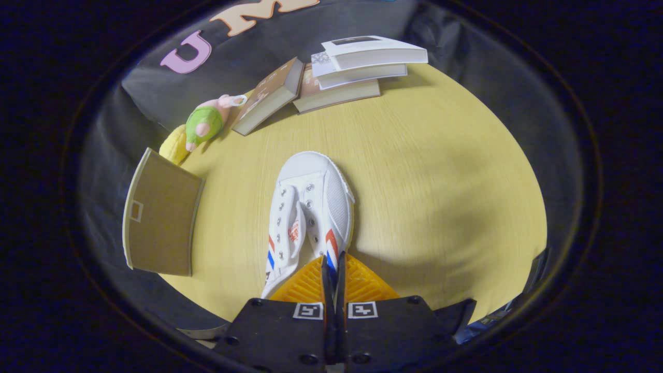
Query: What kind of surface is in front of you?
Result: It is a light, yellowish wood-grain surface.
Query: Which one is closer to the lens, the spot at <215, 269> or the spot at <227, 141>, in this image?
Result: the spot at <215, 269>
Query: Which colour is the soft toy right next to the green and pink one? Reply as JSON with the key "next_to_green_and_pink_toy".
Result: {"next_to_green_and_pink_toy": "a yellow one"}
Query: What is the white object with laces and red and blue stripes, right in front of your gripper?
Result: A sneaker
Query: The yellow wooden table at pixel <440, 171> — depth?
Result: 0.179 m
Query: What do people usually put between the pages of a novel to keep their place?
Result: A bookmark
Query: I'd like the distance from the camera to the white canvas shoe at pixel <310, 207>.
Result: 0.168 m
